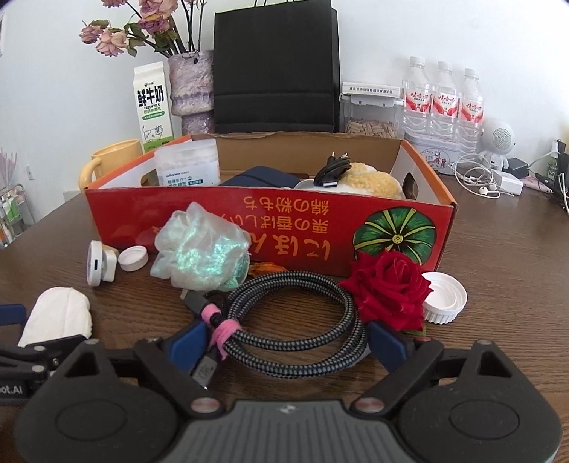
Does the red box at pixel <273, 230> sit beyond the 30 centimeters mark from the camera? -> no
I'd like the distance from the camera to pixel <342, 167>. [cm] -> 25.4
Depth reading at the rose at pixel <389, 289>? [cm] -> 14.9
